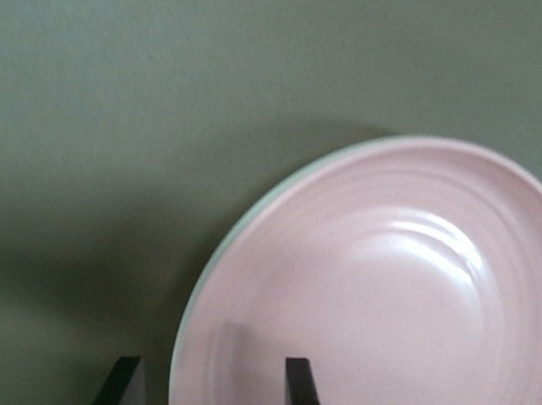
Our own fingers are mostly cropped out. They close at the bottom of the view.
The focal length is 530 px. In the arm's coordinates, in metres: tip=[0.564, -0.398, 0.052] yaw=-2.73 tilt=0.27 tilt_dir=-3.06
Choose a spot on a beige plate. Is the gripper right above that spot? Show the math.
Beige plate: pixel (216, 270)
Where the gripper would land: (192, 335)
Error right in the picture ≈ 0.010 m
Error up in the picture ≈ 0.025 m
Picture right, in the arm's axes = (cos(yaw), sin(yaw)) = (cos(-2.73), sin(-2.73)) = (-0.916, -0.400)
Picture up, in the arm's axes = (-sin(yaw), cos(yaw)) = (0.400, -0.916)
Move = error right * picture right + error up * picture up = 0.010 * (-0.916, -0.400) + 0.025 * (0.400, -0.916) = (0.001, -0.027) m
Target = tip + move = (0.564, -0.398) + (0.001, -0.027) = (0.565, -0.425) m
Distance to move = sqrt(0.001^2 + (-0.027)^2) = 0.027 m
Lined up (within 0.02 m)? 0.027 >= 0.02, so no
